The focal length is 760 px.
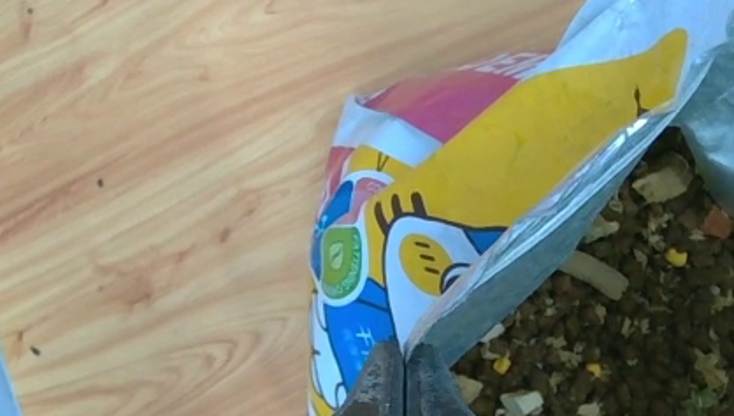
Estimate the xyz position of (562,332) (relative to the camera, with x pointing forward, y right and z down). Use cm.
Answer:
(30.9, 8.2, 5.2)

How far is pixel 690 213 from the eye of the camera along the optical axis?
0.293 m

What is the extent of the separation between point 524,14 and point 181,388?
0.306 meters

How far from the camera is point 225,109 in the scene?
1.585ft

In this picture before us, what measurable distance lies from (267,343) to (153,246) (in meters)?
0.097

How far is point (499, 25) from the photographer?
443mm

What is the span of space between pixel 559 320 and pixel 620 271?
32mm

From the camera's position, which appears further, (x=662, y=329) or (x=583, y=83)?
(x=662, y=329)

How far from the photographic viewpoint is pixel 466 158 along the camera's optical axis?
17.0cm

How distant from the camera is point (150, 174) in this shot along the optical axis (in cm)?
49.3

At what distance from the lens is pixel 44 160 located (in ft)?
1.687

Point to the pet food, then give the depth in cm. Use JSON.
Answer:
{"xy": [659, 369], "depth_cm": 28.7}

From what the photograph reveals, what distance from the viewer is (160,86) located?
0.496 m

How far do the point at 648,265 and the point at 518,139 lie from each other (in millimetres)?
163

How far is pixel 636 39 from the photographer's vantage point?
168 millimetres

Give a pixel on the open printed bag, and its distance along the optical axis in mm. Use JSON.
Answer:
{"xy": [482, 176], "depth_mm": 165}

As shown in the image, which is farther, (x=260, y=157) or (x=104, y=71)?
(x=104, y=71)

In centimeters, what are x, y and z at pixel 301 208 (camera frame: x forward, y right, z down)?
(46.5, -3.9, 0.1)

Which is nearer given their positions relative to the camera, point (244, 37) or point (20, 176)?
point (244, 37)
